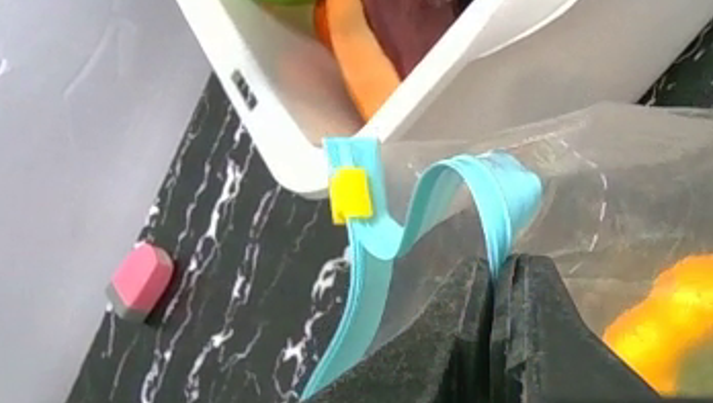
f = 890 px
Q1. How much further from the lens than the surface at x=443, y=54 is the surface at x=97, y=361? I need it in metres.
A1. 0.395

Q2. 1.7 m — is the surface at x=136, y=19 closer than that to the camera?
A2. yes

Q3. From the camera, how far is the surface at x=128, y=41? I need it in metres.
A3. 0.803

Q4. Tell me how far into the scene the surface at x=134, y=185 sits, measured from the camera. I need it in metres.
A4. 0.816

